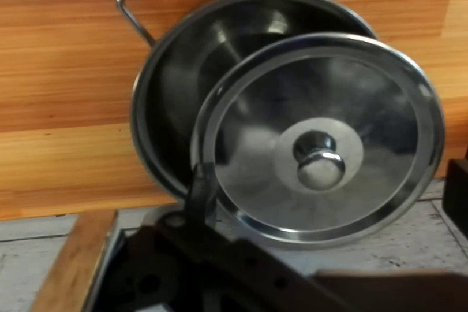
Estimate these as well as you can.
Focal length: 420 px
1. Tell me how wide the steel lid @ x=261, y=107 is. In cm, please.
9.2 centimeters
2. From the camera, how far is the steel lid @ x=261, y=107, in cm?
14.9 centimeters
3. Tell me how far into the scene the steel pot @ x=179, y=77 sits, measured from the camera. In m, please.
0.161 meters
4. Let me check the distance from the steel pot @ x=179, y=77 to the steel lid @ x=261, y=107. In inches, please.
1.4 inches
